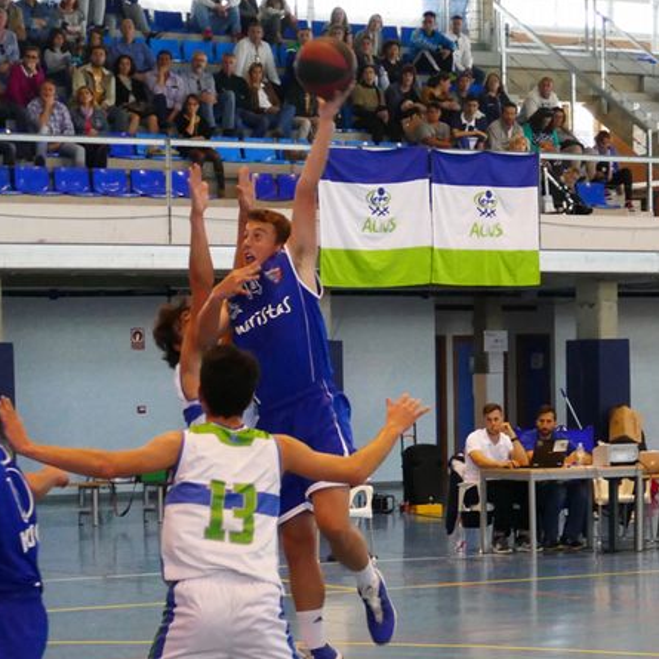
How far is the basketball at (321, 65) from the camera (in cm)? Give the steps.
Edge pixels: (326, 36), (326, 101)
True size ≈ 28.3 cm
Size in pixels = 101 - 36 = 65 px
Focal length ≈ 1880 px
Depth = focal length * true size / size in pixels = 1880 * 28.3 / 65 = 818.5 cm
